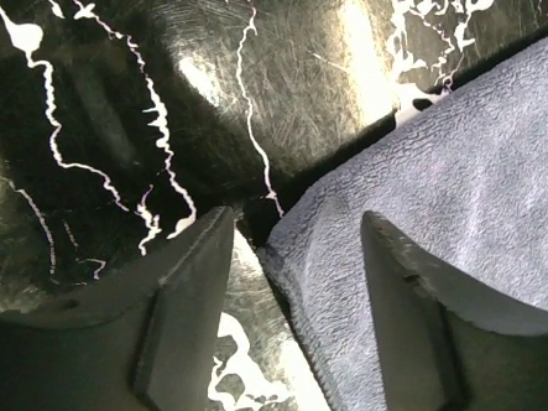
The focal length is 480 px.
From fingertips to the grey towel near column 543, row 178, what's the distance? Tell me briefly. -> The gap is 11.6cm.
